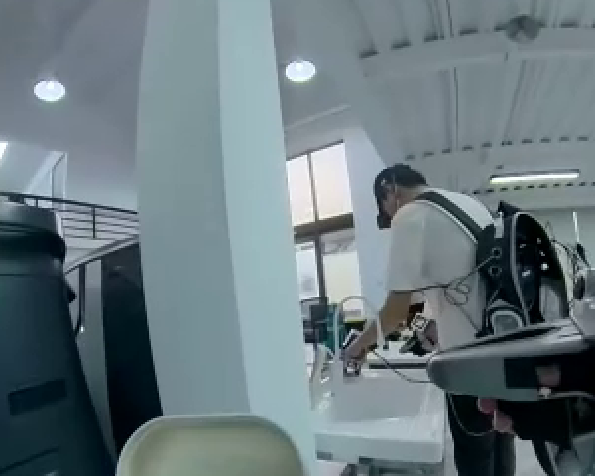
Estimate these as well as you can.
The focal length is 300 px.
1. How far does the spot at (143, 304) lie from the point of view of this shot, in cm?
73.7cm
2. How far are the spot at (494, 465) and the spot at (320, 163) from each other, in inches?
226.5in
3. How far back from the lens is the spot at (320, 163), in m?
6.047m
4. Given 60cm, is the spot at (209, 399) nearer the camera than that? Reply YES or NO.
YES
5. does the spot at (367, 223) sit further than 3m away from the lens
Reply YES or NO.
YES
